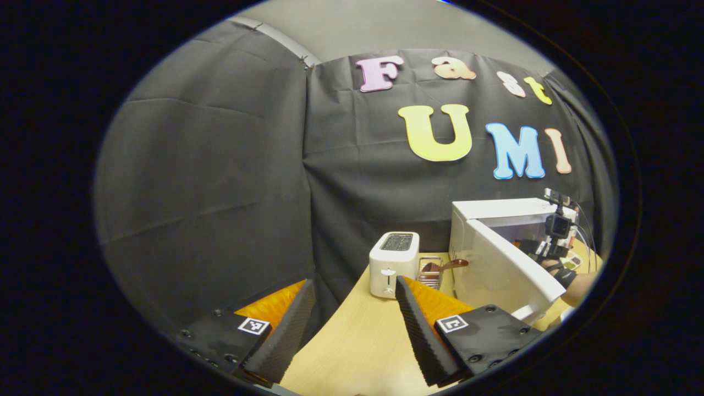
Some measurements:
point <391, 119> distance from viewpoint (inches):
29.1
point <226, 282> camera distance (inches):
16.3
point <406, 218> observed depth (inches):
30.0
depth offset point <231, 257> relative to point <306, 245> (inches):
-13.0
